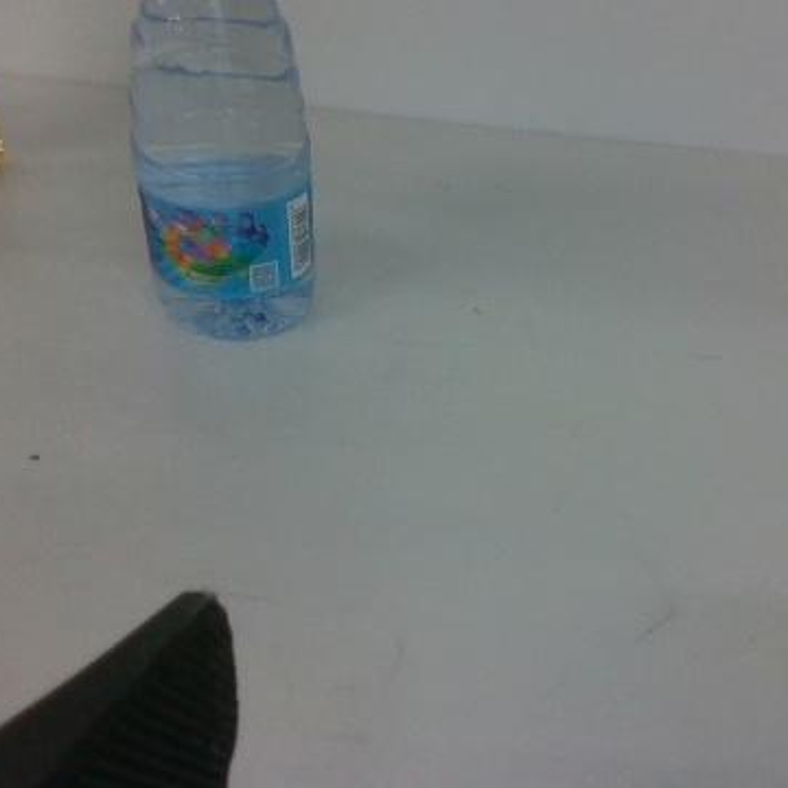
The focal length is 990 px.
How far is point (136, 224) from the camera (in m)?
0.475
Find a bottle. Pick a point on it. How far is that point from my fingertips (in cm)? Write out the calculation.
Where the fingertips would meet: pixel (532, 655), depth ≈ 11.9 cm
Bottle: pixel (222, 145), depth ≈ 35.8 cm
Forward = object depth − fingertip depth = 35.8 − 11.9 = 23.9 cm
Right of the fingertips ≈ -9.9 cm
Down from the fingertips ≈ -12.0 cm
Distance = √(forward² + right² + down²) = √(23.9² + (-9.9)² + (-12.0)²) = 28.5 cm
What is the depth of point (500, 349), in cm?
41.4
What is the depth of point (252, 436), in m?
0.357
